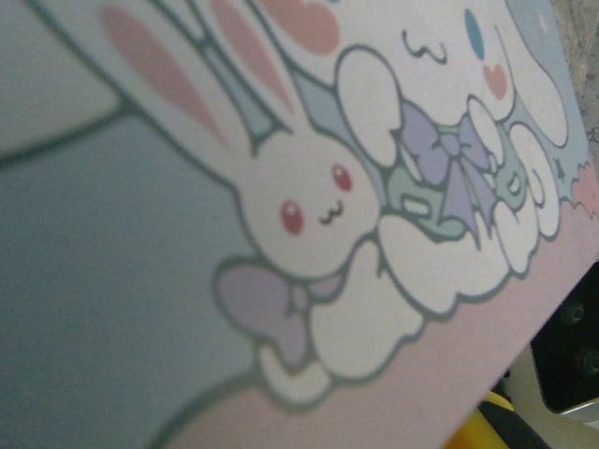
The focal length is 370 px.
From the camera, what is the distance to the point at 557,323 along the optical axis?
13.3 centimetres

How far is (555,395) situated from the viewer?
125 mm

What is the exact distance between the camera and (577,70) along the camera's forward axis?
1.540 feet
